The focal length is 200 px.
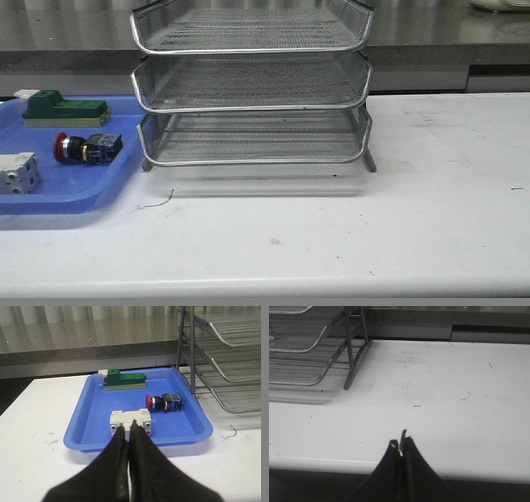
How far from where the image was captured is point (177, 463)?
1.052ft

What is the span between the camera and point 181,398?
0.467 m

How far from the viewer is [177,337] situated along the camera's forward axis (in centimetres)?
66.0

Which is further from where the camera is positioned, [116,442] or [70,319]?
[70,319]

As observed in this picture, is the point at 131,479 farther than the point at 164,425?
No

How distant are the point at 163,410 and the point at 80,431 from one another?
18.5 cm

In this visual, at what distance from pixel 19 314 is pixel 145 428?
45.63 inches

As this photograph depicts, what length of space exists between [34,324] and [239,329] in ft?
3.541

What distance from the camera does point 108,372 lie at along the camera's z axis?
550mm

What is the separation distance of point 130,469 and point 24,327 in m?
1.217

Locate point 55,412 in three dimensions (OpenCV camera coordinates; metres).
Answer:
(-0.182, 0.041, 0.484)

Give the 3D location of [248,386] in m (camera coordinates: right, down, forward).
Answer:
(0.293, -0.021, 0.504)

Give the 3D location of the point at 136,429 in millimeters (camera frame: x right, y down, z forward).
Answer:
(3, 19, 112)

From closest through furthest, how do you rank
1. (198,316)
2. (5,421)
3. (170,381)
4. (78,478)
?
1. (78,478)
2. (198,316)
3. (5,421)
4. (170,381)

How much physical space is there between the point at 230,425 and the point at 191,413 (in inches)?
2.97

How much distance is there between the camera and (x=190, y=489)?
6.1 cm

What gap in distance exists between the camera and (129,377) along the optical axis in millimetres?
552

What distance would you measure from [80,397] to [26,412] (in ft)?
0.451

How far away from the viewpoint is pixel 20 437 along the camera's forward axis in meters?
0.407

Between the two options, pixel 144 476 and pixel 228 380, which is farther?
pixel 228 380

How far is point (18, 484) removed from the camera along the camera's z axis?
1.009 ft

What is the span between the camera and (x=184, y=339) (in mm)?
537

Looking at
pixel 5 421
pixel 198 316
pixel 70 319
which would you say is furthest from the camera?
pixel 70 319
